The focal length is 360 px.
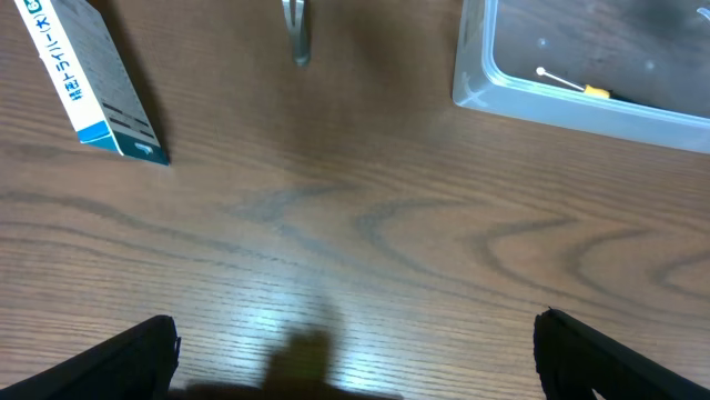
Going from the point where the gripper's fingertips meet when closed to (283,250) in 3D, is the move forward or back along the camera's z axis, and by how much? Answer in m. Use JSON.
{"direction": "forward", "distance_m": 0.224}

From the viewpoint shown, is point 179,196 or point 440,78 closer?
point 179,196

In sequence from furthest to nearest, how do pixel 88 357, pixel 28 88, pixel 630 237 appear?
pixel 630 237, pixel 28 88, pixel 88 357

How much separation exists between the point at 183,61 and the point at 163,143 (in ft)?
0.246

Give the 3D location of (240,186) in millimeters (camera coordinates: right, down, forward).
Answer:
(-103, -13, 317)

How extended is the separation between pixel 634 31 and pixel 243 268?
0.452 metres

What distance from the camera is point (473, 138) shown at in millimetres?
343

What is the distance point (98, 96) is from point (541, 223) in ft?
1.256

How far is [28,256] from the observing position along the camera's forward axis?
29.5 cm

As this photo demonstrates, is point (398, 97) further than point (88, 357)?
Yes

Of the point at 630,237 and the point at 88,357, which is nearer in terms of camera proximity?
the point at 88,357

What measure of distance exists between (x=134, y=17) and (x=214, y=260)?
224mm

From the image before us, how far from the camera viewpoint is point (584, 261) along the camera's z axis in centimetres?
35.1

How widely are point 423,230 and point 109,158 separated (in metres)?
0.282

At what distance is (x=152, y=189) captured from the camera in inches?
12.15

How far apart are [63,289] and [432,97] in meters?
0.361

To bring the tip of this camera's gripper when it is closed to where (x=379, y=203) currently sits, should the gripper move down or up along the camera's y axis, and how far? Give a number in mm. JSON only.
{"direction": "up", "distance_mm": 31}

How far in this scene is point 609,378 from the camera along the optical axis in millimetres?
66

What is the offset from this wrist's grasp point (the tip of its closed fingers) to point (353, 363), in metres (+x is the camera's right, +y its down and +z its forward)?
(-0.003, 0.112, 0.227)

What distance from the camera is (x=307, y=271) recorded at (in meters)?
0.321

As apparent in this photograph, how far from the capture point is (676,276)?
1.187 feet

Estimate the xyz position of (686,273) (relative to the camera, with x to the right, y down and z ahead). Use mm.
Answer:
(335, 74, 363)

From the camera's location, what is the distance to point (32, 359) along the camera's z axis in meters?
0.292

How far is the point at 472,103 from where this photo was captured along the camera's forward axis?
32.2 cm

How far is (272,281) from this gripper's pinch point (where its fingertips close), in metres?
0.237

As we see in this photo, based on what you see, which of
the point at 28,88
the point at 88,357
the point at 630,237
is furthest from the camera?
the point at 630,237

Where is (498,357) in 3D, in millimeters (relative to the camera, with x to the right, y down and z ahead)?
(133, 147, 338)
